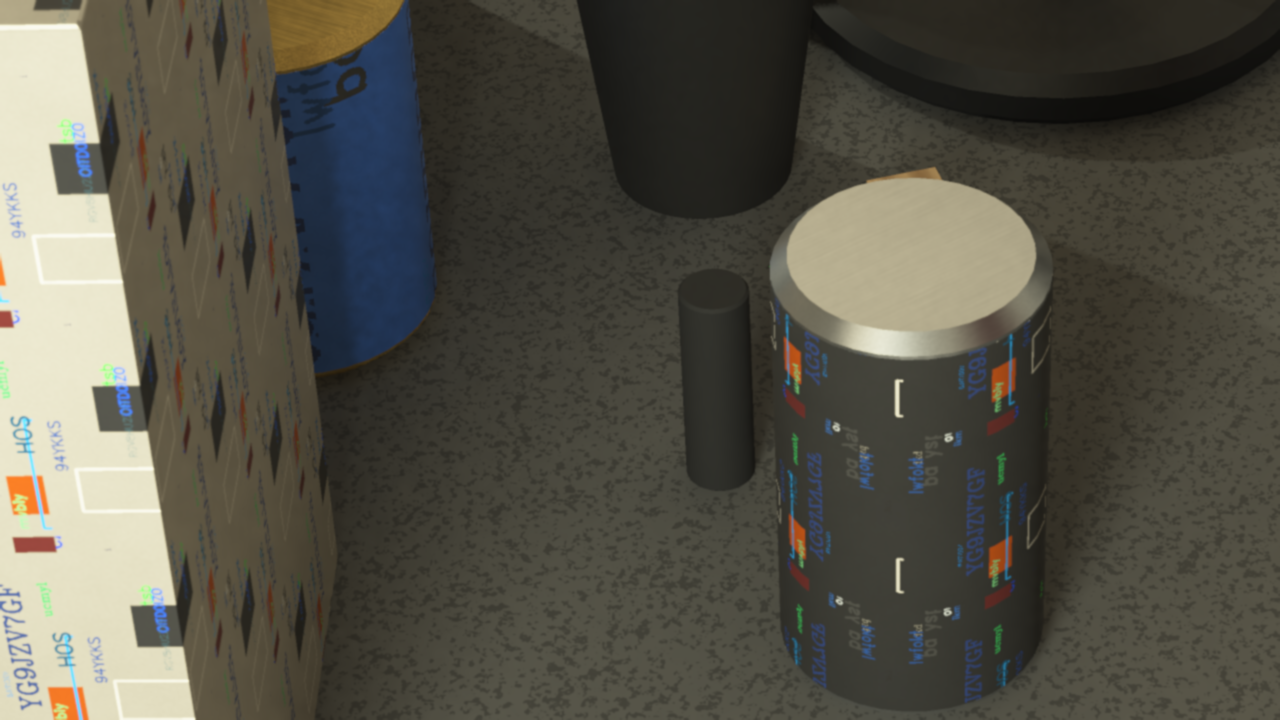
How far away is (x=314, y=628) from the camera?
3.189 feet

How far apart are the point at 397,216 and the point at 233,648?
0.754ft

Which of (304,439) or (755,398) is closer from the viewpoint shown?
(304,439)

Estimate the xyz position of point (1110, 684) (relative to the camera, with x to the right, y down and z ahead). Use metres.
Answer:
(0.117, 0.081, 0.968)

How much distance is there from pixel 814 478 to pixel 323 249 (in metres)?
0.183

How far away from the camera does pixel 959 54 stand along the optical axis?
45.16 inches

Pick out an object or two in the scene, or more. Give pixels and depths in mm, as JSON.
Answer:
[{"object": "can", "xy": [911, 442], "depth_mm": 901}]

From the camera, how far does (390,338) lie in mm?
1073

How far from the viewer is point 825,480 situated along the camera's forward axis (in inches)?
36.19

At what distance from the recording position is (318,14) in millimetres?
1015

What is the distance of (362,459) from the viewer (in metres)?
1.046

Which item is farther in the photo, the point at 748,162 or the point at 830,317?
the point at 748,162

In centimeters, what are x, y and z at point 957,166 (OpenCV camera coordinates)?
(9.2, -5.6, 113.5)

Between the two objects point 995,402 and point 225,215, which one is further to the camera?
point 995,402

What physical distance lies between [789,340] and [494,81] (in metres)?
0.296

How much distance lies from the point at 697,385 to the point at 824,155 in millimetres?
155

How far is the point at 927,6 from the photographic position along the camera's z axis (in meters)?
1.167

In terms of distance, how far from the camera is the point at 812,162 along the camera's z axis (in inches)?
44.87
